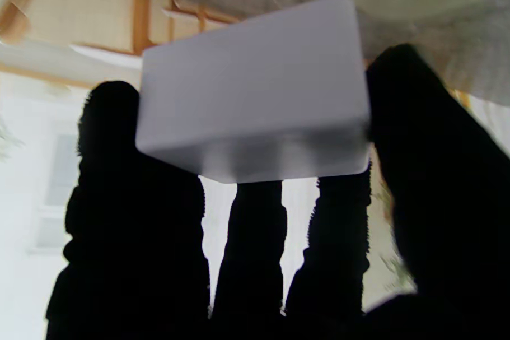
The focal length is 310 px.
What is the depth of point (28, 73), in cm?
38.3
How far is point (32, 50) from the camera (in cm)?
38.8
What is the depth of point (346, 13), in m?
0.074
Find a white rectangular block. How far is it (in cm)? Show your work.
Location: (255, 113)
Edges: (140, 101), (365, 83)
Size in the image = √((365 − 140)² + (101 − 83)²) = 226 px
Actual size ≈ 5.9 cm
Depth = focal length × actual size ÷ size in the image = 310 × 5.9 ÷ 226 = 8.1 cm
